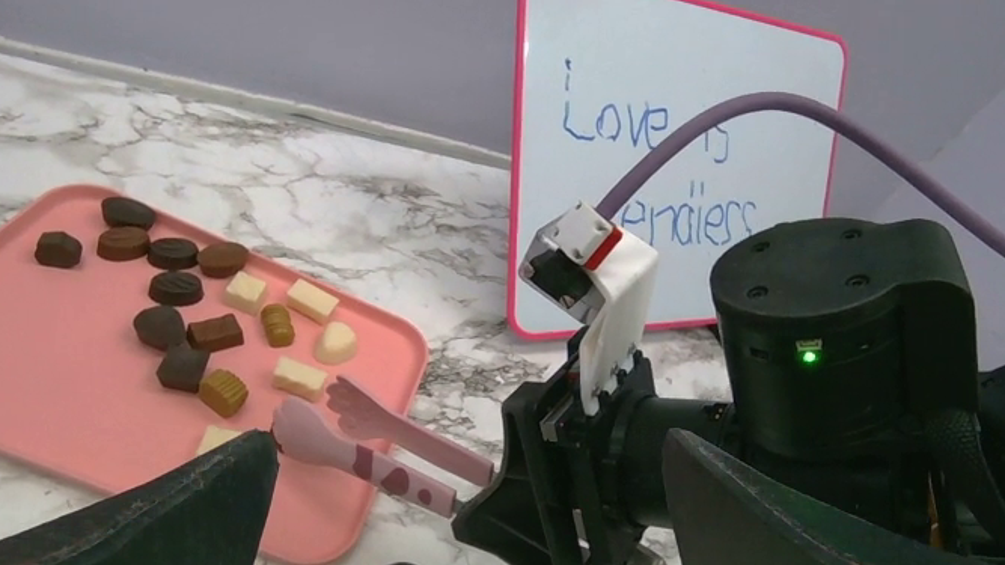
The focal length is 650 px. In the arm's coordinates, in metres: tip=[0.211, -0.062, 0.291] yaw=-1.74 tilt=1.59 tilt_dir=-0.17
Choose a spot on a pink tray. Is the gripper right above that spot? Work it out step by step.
Pink tray: at (6, 360)
Spot straight below the gripper: below the image
Gap right in the image ≈ -0.210 m
Gap up in the image ≈ 0.184 m
Image right, in the arm's axes = (cos(yaw), sin(yaw)) = (cos(-1.74), sin(-1.74)) = (-0.168, -0.986)
Image up, in the arm's axes = (-sin(yaw), cos(yaw)) = (0.986, -0.168)
Move = gap right * image right + gap up * image up = -0.210 * (-0.168, -0.986) + 0.184 * (0.986, -0.168) = (0.217, 0.176) m
Goal = tip + move = (0.211, -0.062) + (0.217, 0.176) = (0.428, 0.114) m
Length of the move = sqrt(0.217^2 + 0.176^2) = 0.279 m
Lined up (within 0.02 m)? 0.279 >= 0.02, so no
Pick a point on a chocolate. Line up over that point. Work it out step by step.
Chocolate: at (175, 290)
Spot straight below the gripper: below the image
Gap right in the image ≈ -0.135 m
Gap up in the image ≈ 0.262 m
Image right, in the arm's axes = (cos(yaw), sin(yaw)) = (cos(-1.74), sin(-1.74)) = (-0.168, -0.986)
Image up, in the arm's axes = (-sin(yaw), cos(yaw)) = (0.986, -0.168)
Move = gap right * image right + gap up * image up = -0.135 * (-0.168, -0.986) + 0.262 * (0.986, -0.168) = (0.281, 0.089) m
Goal = tip + move = (0.211, -0.062) + (0.281, 0.089) = (0.492, 0.027) m
Length of the move = sqrt(0.281^2 + 0.089^2) = 0.295 m
Lined up before moving (within 0.02 m)? 0.295 >= 0.02, so no
